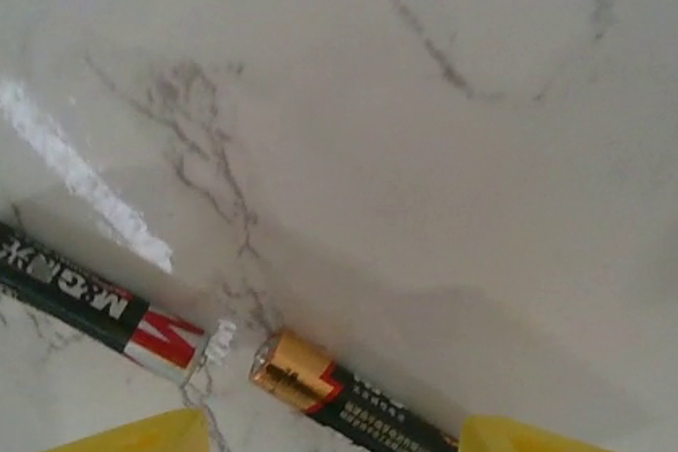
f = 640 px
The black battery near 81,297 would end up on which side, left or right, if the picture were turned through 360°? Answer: left
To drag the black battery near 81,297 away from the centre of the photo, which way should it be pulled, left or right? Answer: left
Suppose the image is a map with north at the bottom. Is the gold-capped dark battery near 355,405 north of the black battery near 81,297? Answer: yes
